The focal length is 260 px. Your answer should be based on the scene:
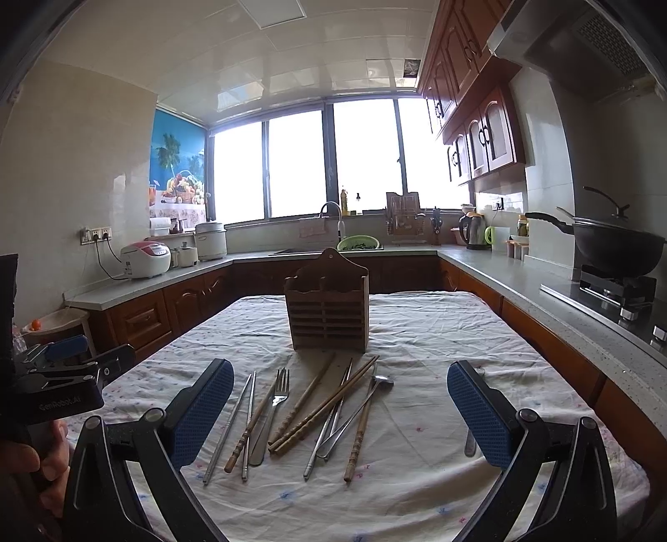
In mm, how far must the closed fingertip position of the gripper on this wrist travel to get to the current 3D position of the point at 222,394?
62

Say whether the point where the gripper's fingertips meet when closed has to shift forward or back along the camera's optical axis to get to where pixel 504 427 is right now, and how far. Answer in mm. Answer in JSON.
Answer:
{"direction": "back", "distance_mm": 70}

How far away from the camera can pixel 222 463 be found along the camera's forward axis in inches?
8.10

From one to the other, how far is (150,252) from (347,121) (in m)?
2.06

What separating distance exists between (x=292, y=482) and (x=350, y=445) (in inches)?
3.10

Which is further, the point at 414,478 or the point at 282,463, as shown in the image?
the point at 282,463

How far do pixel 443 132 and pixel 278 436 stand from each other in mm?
2087

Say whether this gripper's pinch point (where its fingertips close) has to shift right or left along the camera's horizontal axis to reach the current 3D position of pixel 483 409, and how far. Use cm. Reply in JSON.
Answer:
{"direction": "right", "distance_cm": 5.0}

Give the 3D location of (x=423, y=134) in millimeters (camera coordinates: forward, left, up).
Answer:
(2032, -800, 1431)

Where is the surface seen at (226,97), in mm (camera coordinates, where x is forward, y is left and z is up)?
(1732, 1040, 1745)

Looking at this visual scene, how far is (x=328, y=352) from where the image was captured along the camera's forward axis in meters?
0.46

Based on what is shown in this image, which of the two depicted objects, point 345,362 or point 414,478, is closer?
point 414,478

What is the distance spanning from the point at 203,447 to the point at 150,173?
2224 mm

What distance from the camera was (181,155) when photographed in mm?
1897

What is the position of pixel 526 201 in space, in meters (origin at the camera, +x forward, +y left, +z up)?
(1.172, -1.122, 0.508)

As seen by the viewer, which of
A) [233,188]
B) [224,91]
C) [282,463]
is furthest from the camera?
[233,188]

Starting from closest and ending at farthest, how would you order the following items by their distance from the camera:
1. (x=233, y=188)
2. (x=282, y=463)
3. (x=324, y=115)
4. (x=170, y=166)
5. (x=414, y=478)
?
(x=414, y=478) → (x=282, y=463) → (x=170, y=166) → (x=324, y=115) → (x=233, y=188)

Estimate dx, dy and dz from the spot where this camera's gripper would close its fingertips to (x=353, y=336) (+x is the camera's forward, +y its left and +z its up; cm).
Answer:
(32.9, -2.5, -5.5)

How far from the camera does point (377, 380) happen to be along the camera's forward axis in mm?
350

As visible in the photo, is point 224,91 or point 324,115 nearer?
point 224,91

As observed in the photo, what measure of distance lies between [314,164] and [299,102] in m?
0.72

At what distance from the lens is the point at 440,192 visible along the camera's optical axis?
211.8 centimetres

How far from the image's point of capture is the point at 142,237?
1.43 m

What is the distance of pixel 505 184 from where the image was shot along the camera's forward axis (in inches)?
55.18

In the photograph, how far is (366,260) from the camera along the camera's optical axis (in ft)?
5.31

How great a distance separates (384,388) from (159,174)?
235.0 centimetres

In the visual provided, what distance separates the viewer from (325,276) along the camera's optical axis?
0.50m
